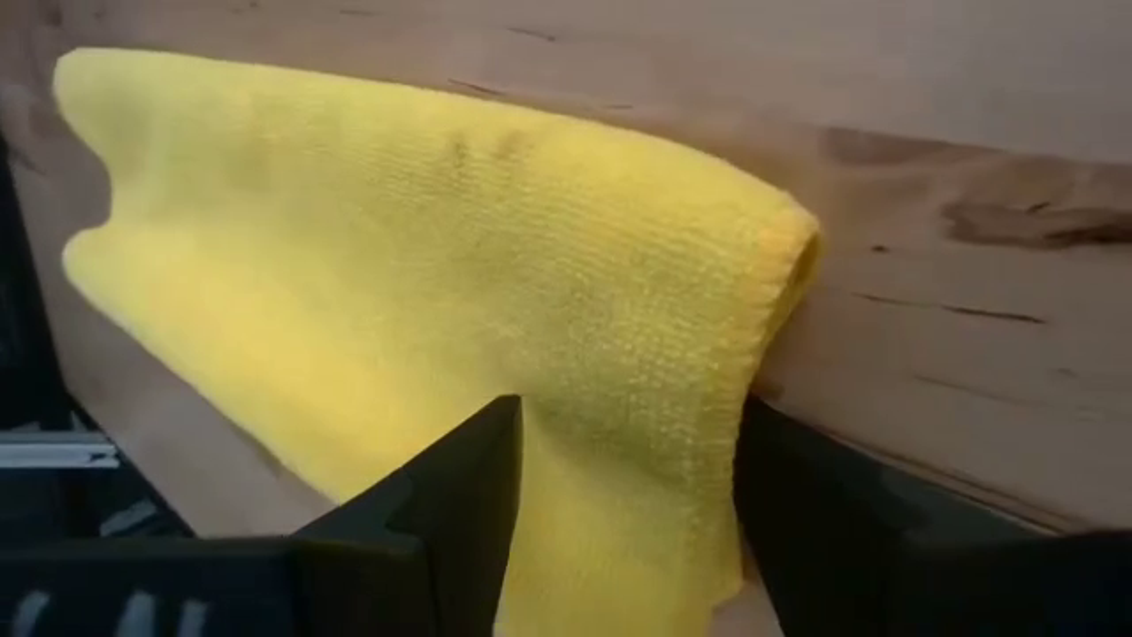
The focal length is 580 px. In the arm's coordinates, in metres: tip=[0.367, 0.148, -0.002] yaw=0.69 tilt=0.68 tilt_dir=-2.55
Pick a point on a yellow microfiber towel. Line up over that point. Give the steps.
Yellow microfiber towel: pixel (386, 253)
Spot straight below the gripper: (631, 419)
Gap right in the image ≈ -0.071 m
Gap up in the image ≈ 0.025 m
Image right, in the arm's axes = (cos(yaw), sin(yaw)) = (cos(0.69), sin(0.69)) = (0.771, 0.637)
Image up, in the arm's axes = (-sin(yaw), cos(yaw)) = (-0.637, 0.771)
Move = gap right × image right + gap up × image up = -0.071 × (0.771, 0.637) + 0.025 × (-0.637, 0.771) = (-0.071, -0.026) m
Target = tip + move = (0.367, 0.148) + (-0.071, -0.026) = (0.296, 0.122) m
Distance to move = √((-0.071)² + (-0.026)²) = 0.076 m
Lined up before moving (within 0.02 m)? 0.076 ≥ 0.02, so no
